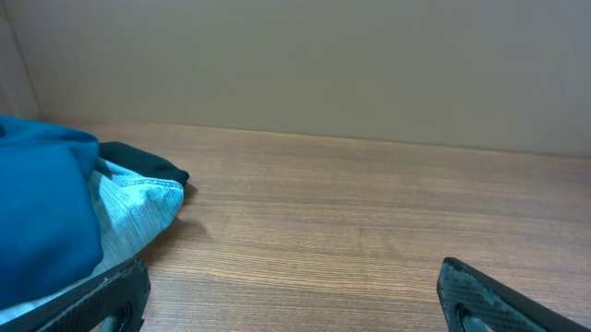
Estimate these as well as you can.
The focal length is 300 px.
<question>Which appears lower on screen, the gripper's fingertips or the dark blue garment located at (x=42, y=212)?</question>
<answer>The gripper's fingertips are lower in the picture.</answer>
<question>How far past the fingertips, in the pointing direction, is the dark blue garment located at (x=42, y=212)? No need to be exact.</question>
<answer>12 cm.</answer>
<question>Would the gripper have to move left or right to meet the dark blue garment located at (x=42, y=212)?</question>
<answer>From what I can see, left.</answer>
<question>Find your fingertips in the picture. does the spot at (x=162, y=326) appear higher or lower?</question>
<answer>The spot at (x=162, y=326) is lower in the picture.</answer>
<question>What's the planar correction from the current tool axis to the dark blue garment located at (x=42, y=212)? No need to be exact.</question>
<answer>You'd move 20 cm to the left and 6 cm down.</answer>
